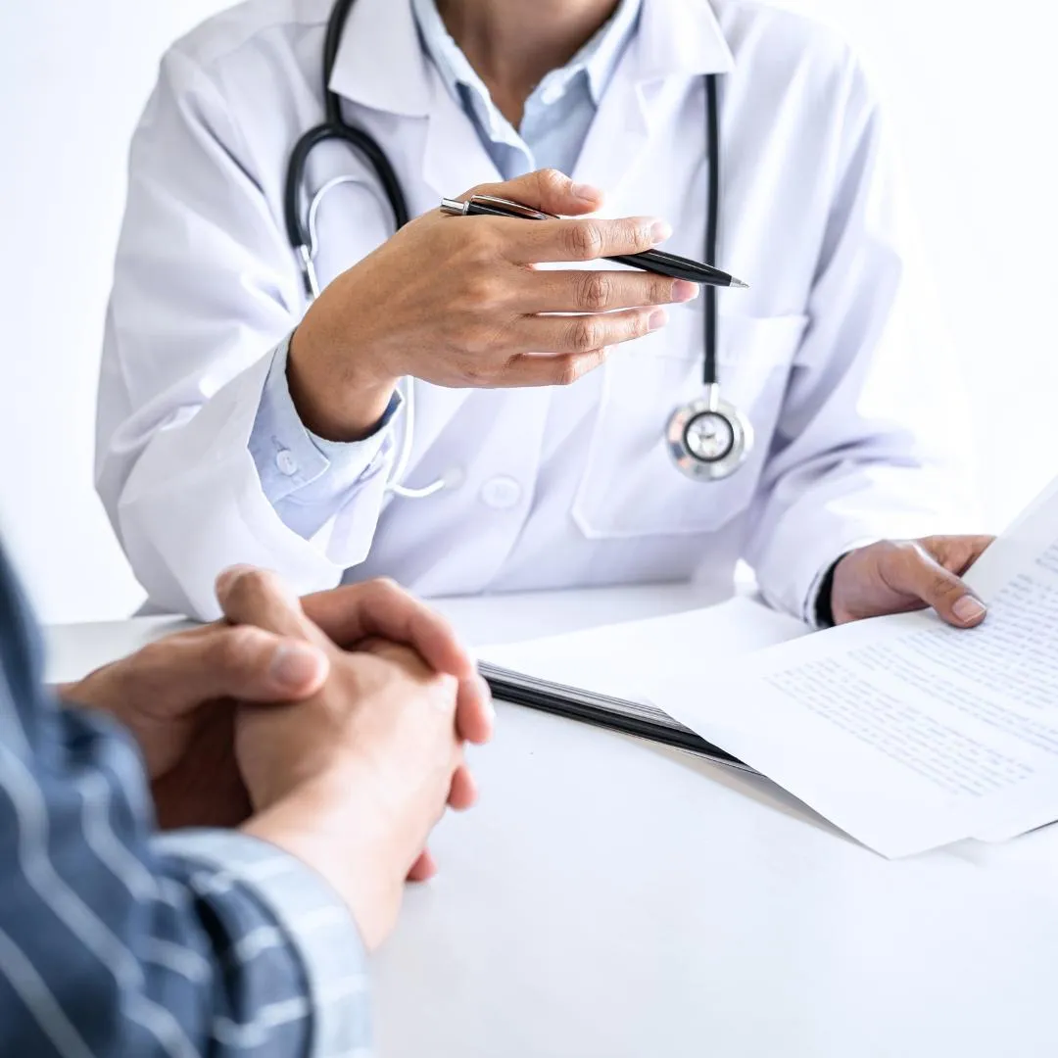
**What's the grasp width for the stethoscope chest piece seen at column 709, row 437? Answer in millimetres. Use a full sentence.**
The true width of the stethoscope chest piece seen at column 709, row 437 is 46 mm.

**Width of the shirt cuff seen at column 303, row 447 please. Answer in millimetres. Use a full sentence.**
The span of the shirt cuff seen at column 303, row 447 from edge to edge is 61 mm.

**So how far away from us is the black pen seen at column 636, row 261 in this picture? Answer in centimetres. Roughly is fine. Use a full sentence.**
The black pen seen at column 636, row 261 appears at a camera distance of 81 cm.

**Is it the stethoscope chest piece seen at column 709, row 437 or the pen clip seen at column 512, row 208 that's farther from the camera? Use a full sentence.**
When the stethoscope chest piece seen at column 709, row 437 and the pen clip seen at column 512, row 208 are compared by camera distance, the farther is the stethoscope chest piece.

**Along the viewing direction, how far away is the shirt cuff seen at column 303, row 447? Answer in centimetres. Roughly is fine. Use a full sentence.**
The range from the camera to the shirt cuff seen at column 303, row 447 is 91 cm.

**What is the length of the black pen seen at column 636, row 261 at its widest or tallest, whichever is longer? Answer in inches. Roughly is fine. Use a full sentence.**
Based on the photo, the length of the black pen seen at column 636, row 261 is estimated at 5 in.

